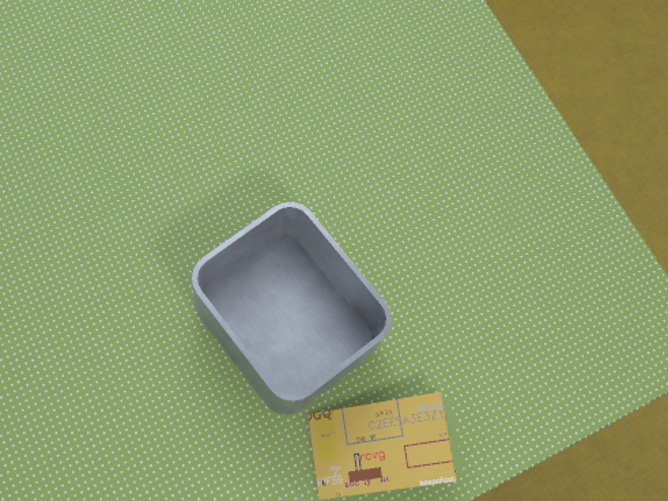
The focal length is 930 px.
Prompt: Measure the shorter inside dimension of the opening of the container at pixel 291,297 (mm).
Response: 156

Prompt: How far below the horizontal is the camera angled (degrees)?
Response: 71

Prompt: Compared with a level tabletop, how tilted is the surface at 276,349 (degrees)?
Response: 0

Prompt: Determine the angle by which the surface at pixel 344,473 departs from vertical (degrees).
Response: 65

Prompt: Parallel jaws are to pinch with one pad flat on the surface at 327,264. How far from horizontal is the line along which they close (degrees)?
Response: 1

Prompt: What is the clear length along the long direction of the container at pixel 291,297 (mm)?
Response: 189

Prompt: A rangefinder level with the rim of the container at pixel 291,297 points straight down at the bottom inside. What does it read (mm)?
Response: 108

